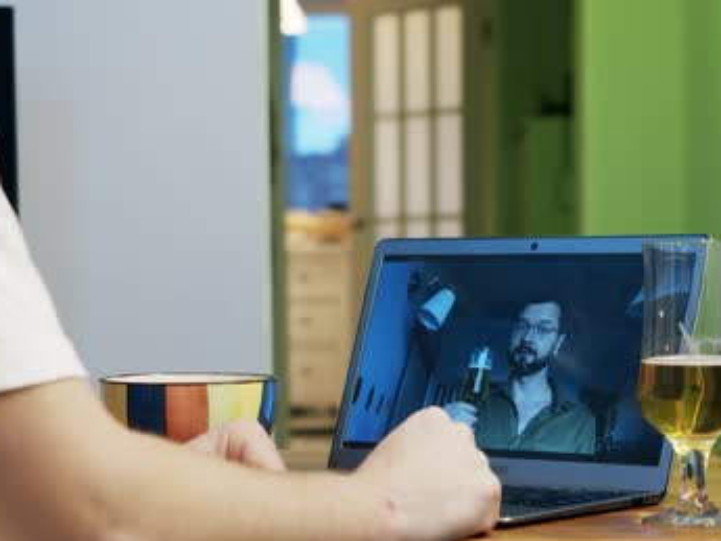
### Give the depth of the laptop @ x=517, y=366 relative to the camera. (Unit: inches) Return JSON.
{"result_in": 65.5}

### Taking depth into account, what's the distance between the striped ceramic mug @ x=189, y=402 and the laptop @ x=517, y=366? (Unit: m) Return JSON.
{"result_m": 0.247}

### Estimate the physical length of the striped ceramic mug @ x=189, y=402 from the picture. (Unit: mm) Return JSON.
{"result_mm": 126}

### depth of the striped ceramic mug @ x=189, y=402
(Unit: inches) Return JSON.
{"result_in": 64.9}

